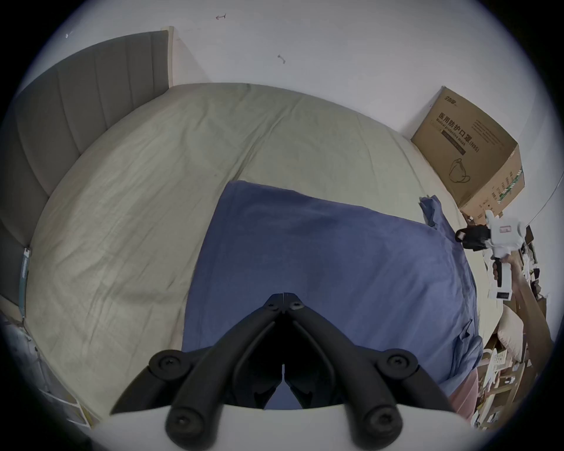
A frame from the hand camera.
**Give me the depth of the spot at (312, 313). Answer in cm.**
8.0 cm.

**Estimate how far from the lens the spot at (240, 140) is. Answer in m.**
0.306 m.

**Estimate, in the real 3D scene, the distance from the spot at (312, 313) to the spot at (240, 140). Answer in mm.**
332 mm.

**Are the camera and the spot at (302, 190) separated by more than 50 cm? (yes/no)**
No.

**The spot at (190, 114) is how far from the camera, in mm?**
349 mm.

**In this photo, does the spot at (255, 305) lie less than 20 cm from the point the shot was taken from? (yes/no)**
Yes.

